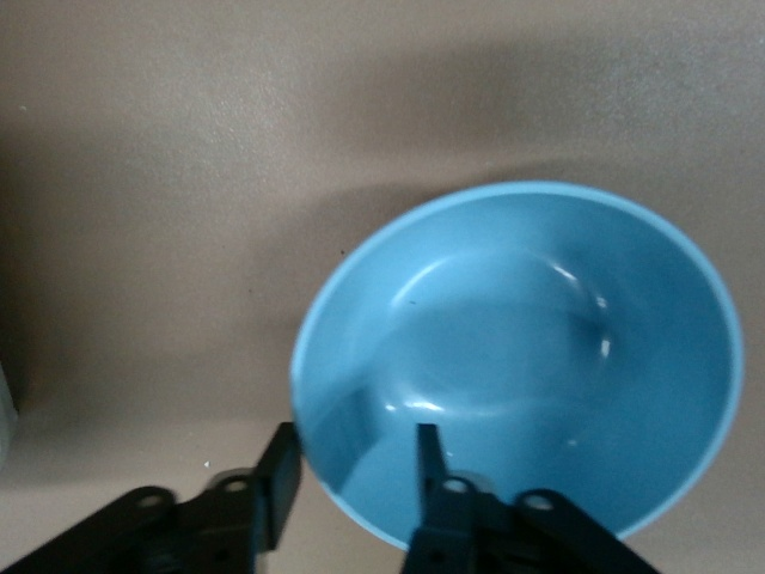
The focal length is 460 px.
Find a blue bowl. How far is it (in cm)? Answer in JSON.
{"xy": [540, 319], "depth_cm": 17.1}
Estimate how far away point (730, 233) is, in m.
0.172
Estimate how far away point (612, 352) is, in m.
0.169
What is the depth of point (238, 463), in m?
0.213
